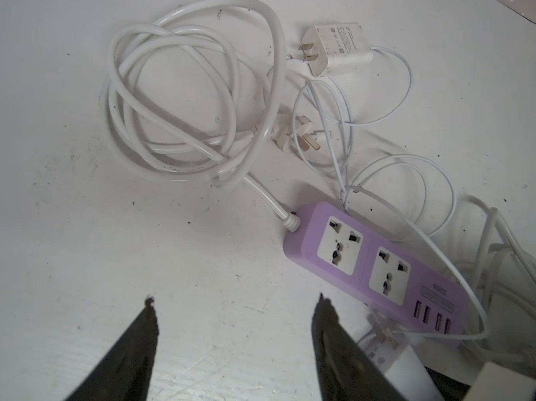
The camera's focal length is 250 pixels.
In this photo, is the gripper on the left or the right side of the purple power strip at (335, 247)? left
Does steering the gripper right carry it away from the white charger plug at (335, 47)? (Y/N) N
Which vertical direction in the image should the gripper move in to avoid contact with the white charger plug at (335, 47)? down
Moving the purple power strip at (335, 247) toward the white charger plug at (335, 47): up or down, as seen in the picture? up
